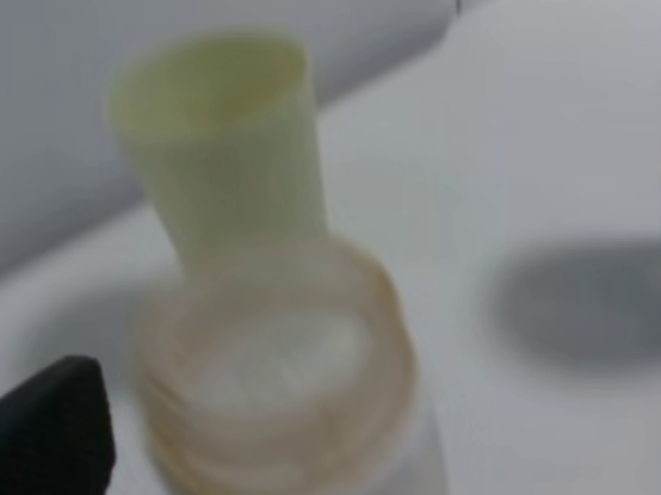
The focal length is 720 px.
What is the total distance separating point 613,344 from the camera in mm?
325

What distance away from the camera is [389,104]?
0.528 meters

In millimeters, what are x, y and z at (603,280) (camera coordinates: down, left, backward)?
(16, -134, -356)

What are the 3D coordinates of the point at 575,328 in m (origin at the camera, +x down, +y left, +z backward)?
(0.037, -0.113, -0.335)

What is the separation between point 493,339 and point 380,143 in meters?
0.192

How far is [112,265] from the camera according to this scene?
430 mm

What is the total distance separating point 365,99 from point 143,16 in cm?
16.9

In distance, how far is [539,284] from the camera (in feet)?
1.180

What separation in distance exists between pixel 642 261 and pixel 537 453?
13.0 centimetres

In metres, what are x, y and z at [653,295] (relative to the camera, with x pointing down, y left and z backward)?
(0.023, -0.153, -0.344)

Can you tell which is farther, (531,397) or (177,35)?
(177,35)

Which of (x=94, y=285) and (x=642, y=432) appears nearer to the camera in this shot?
(x=642, y=432)

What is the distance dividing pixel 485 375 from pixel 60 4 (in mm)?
317

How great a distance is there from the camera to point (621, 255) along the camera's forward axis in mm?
368

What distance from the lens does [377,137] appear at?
492mm

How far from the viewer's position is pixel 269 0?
51.5 centimetres

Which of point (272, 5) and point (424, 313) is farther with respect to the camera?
point (272, 5)

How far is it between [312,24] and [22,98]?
218 millimetres

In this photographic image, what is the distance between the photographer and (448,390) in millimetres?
316

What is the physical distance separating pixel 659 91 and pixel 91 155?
38.2 cm

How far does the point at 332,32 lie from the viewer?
56.3 cm
